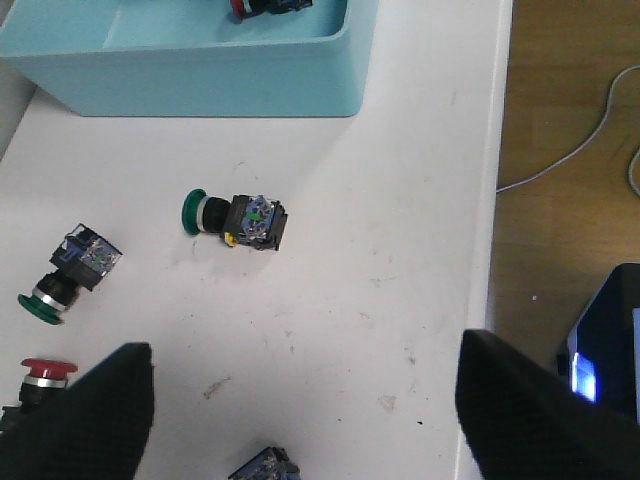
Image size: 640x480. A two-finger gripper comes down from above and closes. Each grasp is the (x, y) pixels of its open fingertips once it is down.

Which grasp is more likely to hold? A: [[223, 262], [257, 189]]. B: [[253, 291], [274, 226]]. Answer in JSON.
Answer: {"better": "A", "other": "finger_hits_object"}

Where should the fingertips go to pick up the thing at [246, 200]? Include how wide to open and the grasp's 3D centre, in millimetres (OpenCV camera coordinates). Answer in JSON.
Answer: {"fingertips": [[253, 258], [274, 196]], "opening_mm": 53, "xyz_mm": [-44, 7, 384]}

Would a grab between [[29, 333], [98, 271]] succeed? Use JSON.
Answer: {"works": false, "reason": "finger_hits_object"}

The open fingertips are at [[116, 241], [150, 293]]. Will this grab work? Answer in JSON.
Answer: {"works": false, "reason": "finger_hits_object"}

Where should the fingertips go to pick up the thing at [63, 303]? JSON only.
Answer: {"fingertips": [[90, 222], [123, 268]]}

